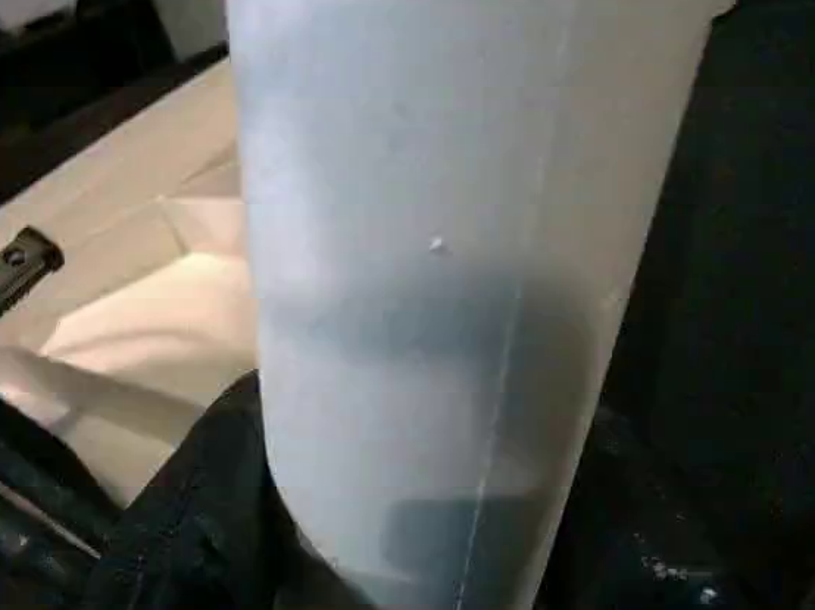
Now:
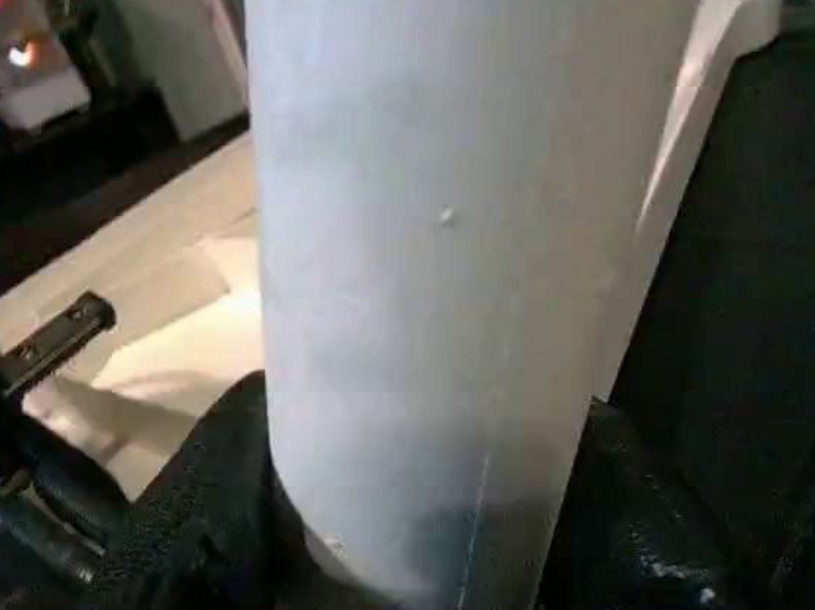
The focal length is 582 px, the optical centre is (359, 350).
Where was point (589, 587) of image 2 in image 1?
on the gripper
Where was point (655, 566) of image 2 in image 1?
on the gripper
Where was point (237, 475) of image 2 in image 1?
on the gripper
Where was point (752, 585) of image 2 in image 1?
on the gripper
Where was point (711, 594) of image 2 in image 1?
on the gripper
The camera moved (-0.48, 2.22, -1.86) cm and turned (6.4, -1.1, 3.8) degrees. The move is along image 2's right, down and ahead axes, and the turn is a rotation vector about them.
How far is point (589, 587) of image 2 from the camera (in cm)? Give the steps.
Match in image 1: it moves with the camera, so can't triangulate
Depth by eye ~ 7.2 cm
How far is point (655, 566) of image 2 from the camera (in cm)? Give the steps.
Match in image 1: it moves with the camera, so can't triangulate
Depth by eye ~ 6.4 cm
